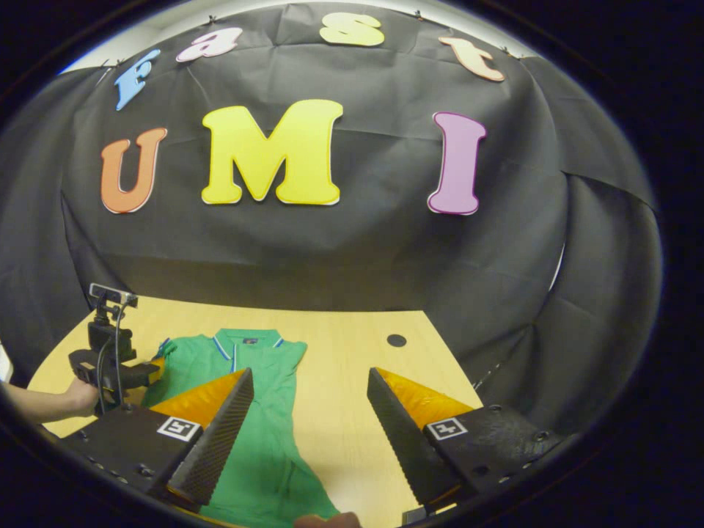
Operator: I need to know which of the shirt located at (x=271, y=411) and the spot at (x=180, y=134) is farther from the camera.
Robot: The spot at (x=180, y=134)
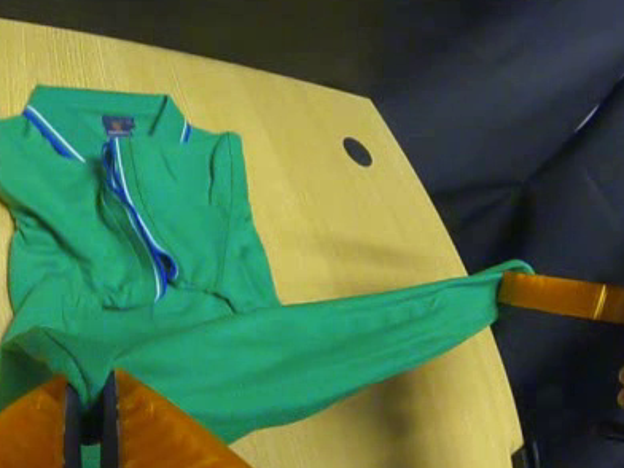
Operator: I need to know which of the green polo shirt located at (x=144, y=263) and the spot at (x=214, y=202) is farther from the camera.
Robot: The spot at (x=214, y=202)
